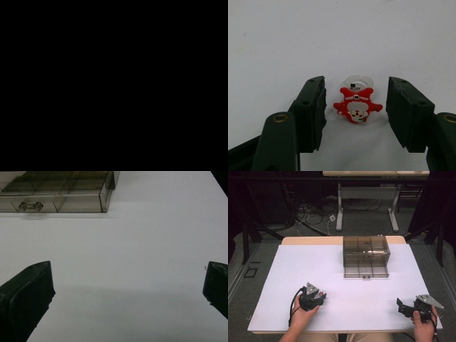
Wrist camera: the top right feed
Operator: I'm checking: the surface at (429, 107) further than 0.12 m from the camera?
Robot: No.
Operator: I'm checking: the surface at (373, 6) further than 0.4 m from the camera?
Robot: No.
Operator: I'm checking: the surface at (317, 47) further than 0.4 m from the camera?
Robot: No.
Operator: I'm checking: the surface at (317, 85) further than 0.04 m from the camera?
Robot: Yes.
Operator: I'm checking: the surface at (336, 143) further than 0.07 m from the camera?
Robot: Yes.
Operator: I'm checking: the surface at (320, 107) further than 0.2 m from the camera?
Robot: No.
